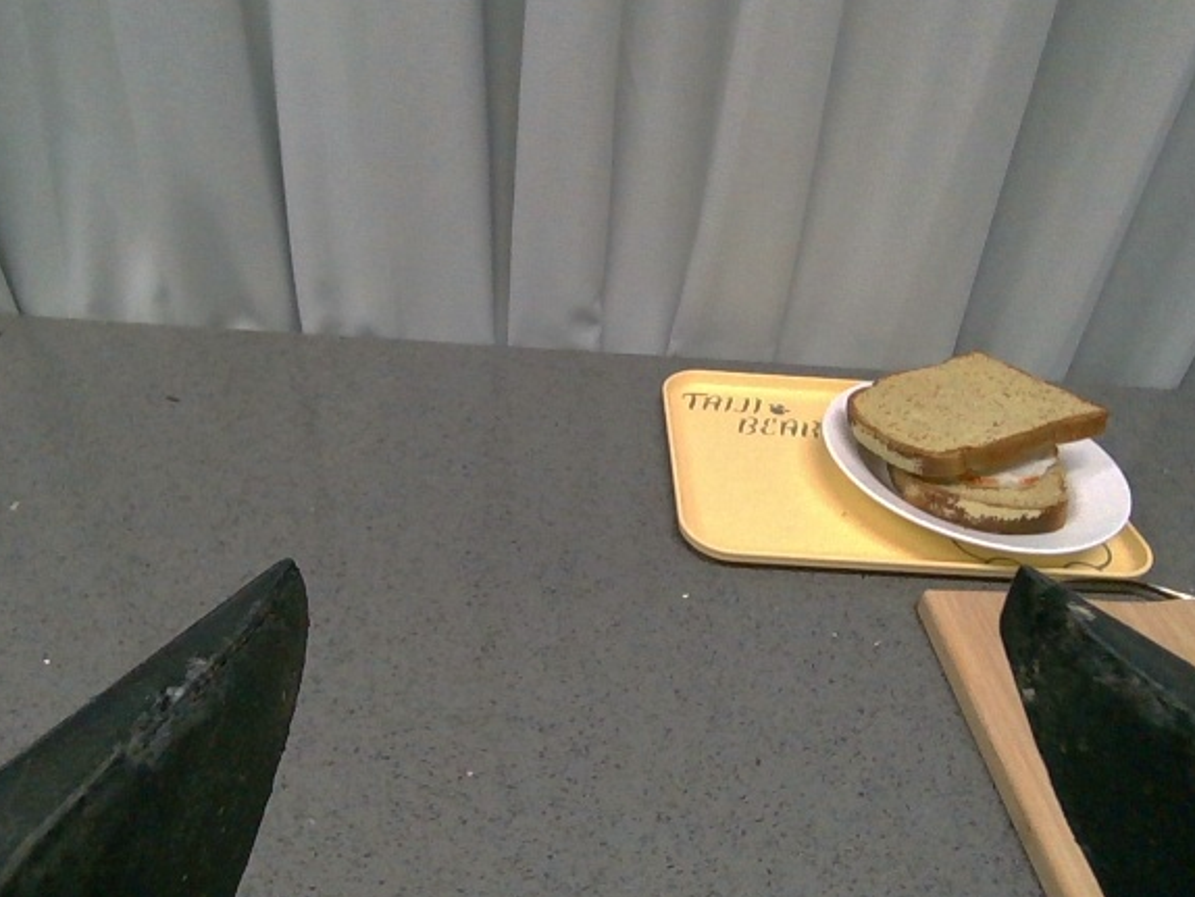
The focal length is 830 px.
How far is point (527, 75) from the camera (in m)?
0.602
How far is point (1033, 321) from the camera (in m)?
0.728
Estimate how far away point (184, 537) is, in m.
0.513
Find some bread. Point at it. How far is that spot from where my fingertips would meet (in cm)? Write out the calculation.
Where the fingertips would meet: at (656, 589), depth ≈ 10.2 cm
Bread: at (962, 417), depth ≈ 55.3 cm
Ahead = object depth - fingertip depth = 55.3 - 10.2 = 45.1 cm
Right of the fingertips ≈ 25.1 cm
Down from the fingertips ≈ -3.3 cm
Total distance = √(ahead² + right² + down²) = √(45.1² + 25.1² + (-3.3)²) = 51.7 cm
